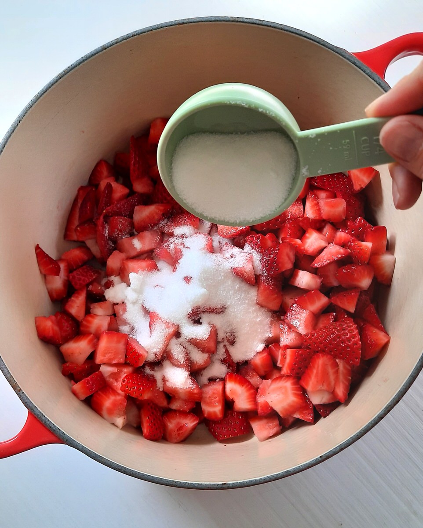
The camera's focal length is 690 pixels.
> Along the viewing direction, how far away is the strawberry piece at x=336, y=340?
Depth: 35.1 cm.
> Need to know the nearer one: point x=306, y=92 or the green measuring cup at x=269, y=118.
It's the green measuring cup at x=269, y=118.
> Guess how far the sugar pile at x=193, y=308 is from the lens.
It's roughly 37.1 cm from the lens.
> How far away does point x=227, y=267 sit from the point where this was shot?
I'd estimate 37.5 cm.
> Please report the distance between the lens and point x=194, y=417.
The camera is 36.4 cm from point x=194, y=417.
